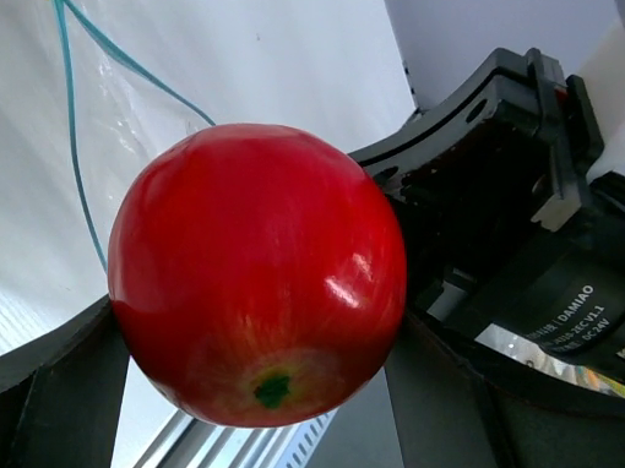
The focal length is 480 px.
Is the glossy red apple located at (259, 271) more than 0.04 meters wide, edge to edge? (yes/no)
Yes
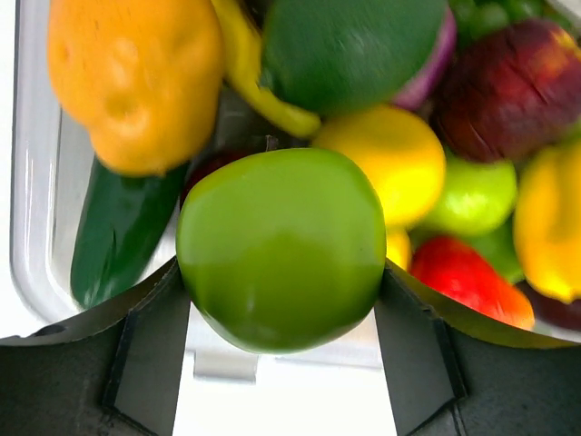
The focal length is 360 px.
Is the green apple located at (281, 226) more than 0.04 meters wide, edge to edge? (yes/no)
Yes
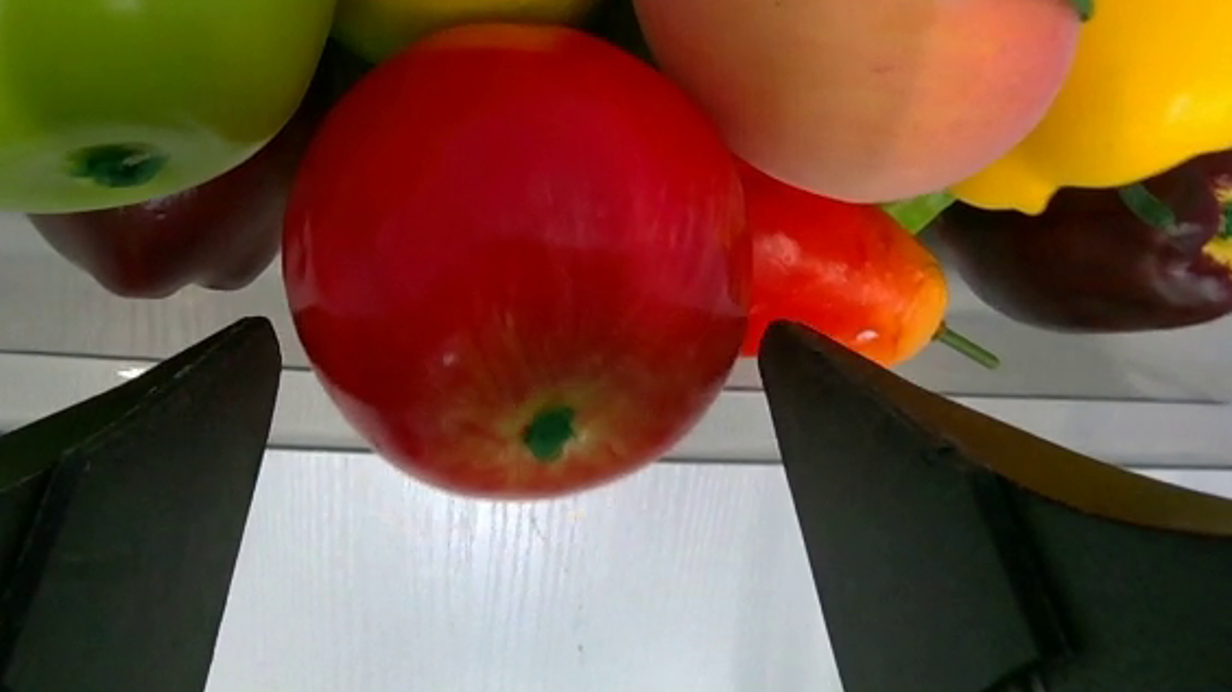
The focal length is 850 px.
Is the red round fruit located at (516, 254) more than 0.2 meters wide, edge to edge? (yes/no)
No
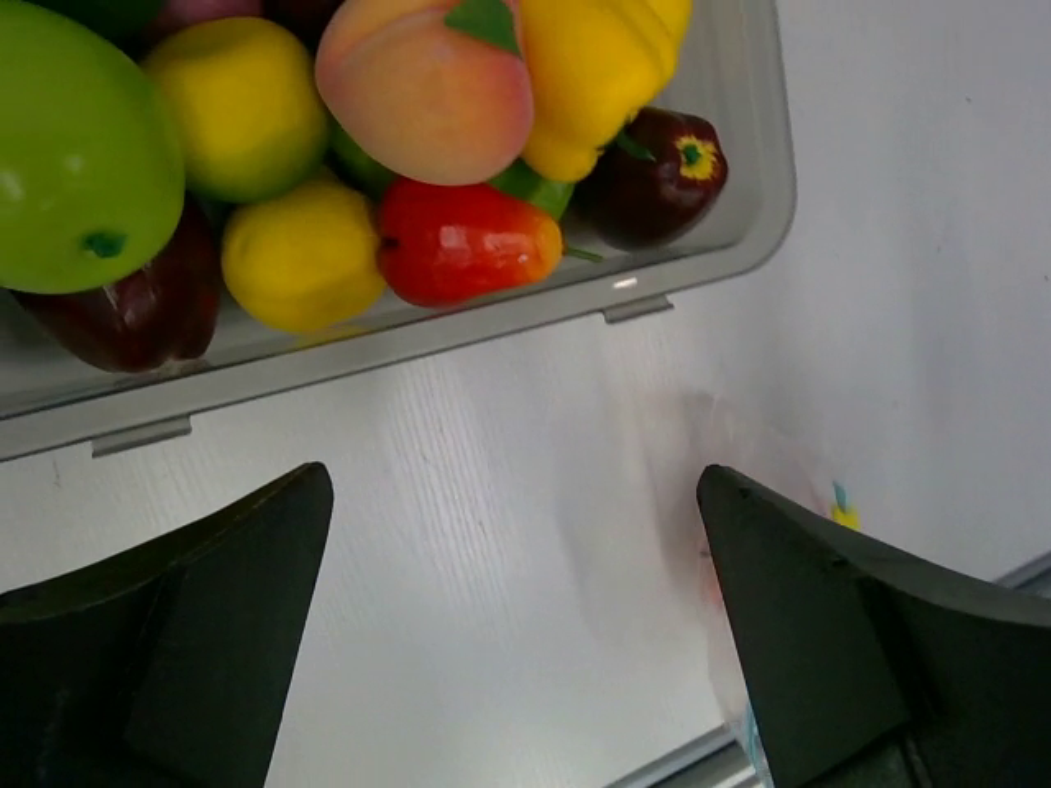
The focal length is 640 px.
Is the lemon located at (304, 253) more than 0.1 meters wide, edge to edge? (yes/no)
No
